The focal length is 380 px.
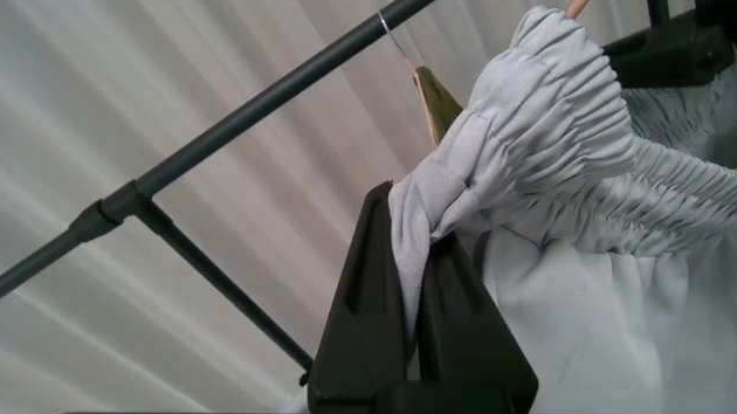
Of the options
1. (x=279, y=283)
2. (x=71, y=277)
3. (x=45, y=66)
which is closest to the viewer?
(x=45, y=66)

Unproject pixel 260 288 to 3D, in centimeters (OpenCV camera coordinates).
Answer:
(-35.5, 26.6, 122.2)

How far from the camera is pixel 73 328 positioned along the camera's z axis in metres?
1.04

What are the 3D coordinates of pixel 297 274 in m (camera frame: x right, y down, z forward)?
(-0.239, 0.226, 1.258)

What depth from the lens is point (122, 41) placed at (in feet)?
2.70

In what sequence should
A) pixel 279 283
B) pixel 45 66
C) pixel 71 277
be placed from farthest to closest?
pixel 279 283 → pixel 71 277 → pixel 45 66

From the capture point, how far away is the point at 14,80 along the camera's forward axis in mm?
787

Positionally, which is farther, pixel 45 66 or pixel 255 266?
pixel 255 266

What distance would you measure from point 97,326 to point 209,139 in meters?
0.92

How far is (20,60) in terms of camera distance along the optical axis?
77.9cm

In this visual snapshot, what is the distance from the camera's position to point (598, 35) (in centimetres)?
116.6

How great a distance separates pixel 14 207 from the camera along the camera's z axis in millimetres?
873

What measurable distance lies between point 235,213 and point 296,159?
0.791 feet

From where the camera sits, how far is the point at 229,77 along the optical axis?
917 millimetres

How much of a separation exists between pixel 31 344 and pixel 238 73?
0.94 meters

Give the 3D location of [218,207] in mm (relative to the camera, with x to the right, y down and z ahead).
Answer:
(-437, 2, 1086)

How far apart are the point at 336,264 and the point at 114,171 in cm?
68.8

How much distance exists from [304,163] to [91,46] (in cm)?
56.1

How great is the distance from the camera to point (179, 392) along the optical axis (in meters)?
1.24

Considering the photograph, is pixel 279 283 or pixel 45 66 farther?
pixel 279 283

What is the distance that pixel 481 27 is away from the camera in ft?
3.59

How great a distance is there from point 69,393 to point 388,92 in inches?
51.47

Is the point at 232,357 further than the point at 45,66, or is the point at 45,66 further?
the point at 232,357
